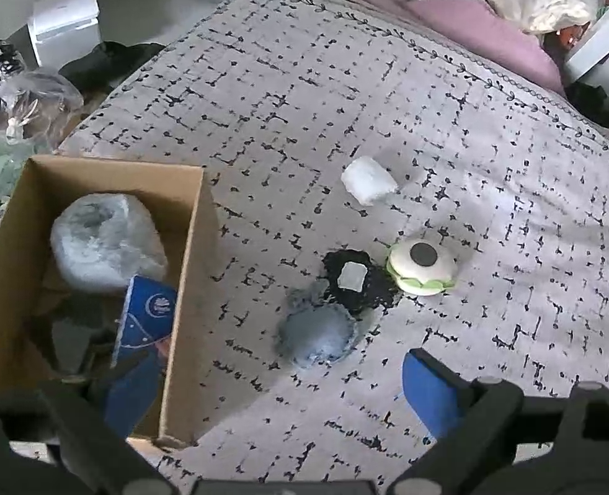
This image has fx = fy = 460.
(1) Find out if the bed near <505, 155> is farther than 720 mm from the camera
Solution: no
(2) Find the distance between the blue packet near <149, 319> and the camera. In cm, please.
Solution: 32.0 cm
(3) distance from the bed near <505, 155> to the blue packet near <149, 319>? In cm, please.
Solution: 42.2 cm
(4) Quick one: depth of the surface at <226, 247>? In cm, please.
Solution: 40.7 cm
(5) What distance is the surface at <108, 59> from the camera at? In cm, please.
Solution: 104.7 cm
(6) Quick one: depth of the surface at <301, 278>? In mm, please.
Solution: 397 mm
